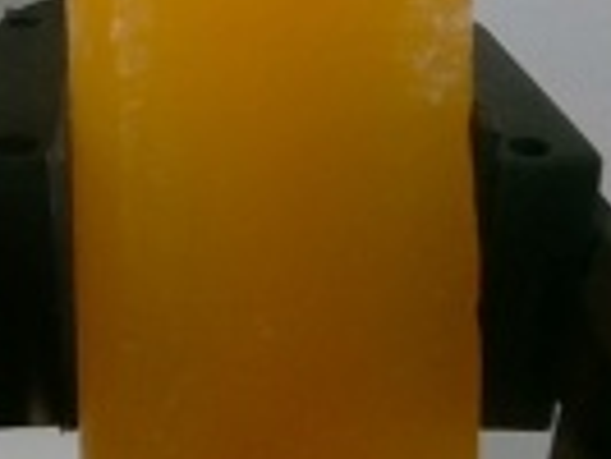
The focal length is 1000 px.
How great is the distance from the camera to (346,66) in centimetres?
8.0

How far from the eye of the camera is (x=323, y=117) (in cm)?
8.1

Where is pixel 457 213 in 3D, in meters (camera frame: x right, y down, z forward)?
(0.012, -0.002, 0.084)

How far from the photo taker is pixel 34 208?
8.0cm

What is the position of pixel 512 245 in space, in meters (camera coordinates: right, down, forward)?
(0.017, 0.001, 0.085)

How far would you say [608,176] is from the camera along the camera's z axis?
0.214 meters

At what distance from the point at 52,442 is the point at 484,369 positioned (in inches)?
5.55

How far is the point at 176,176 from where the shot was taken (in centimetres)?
7.9

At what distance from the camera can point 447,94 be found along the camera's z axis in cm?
8.3

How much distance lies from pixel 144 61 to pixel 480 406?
42mm

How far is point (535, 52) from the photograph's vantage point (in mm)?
211

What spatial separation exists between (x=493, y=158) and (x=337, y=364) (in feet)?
0.069

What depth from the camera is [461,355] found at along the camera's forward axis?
3.35 inches

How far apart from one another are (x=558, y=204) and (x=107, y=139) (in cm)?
3.7

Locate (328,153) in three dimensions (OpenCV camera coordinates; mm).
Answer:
(2, -6, 81)

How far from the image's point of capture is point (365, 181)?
0.268ft

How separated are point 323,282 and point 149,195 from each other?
0.051 feet

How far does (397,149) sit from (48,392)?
0.036m
